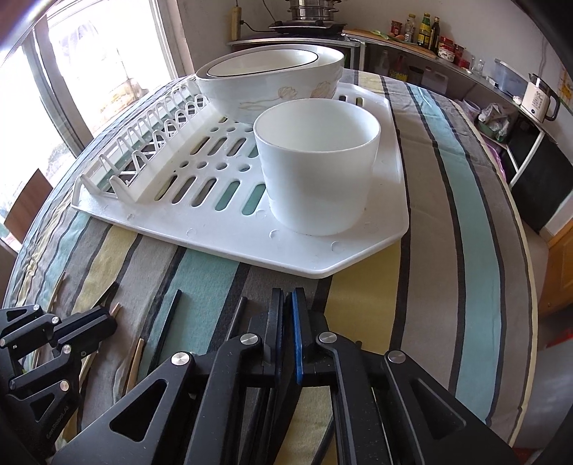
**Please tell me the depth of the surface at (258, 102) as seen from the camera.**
159 millimetres or so.

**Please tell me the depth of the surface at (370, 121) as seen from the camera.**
103 millimetres or so.

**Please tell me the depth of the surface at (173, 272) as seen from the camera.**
141 millimetres or so.

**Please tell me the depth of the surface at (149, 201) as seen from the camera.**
169 millimetres or so.

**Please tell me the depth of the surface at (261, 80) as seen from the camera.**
137 millimetres or so.

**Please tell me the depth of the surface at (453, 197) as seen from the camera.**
160 millimetres or so.

